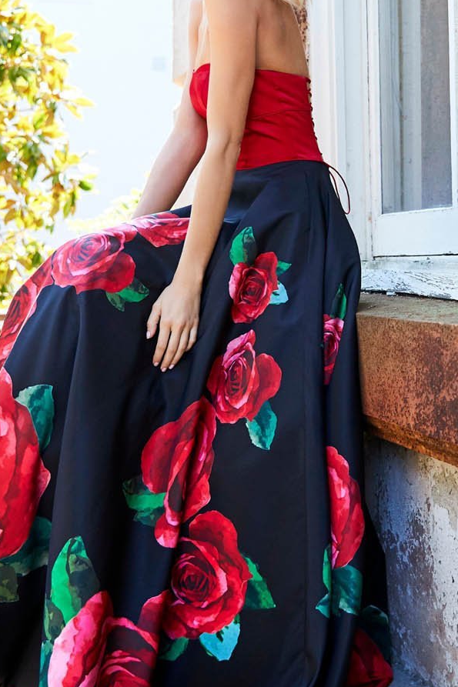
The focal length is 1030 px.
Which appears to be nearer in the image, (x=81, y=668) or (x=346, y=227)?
(x=81, y=668)

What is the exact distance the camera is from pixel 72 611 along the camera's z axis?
1797 mm

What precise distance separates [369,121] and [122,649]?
4.54ft

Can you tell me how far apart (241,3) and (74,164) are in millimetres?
4015

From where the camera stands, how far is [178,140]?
8.39ft

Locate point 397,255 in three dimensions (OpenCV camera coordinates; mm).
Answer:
(382, -201, 2319)

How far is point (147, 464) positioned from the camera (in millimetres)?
1931

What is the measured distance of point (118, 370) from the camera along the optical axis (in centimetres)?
190

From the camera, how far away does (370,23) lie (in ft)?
8.15

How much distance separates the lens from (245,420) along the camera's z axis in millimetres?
1926

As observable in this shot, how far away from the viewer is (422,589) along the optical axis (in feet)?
6.41

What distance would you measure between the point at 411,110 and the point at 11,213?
4.05 metres

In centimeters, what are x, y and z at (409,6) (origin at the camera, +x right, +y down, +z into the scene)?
(41, -76, 231)

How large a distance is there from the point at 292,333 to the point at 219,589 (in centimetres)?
49

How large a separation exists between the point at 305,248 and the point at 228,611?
2.33 feet

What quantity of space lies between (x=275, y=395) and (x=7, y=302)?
4482 millimetres

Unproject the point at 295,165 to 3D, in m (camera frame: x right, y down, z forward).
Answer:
(0.14, -0.38, 2.16)

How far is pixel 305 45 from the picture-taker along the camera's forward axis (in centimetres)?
264

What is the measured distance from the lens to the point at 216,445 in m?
1.94
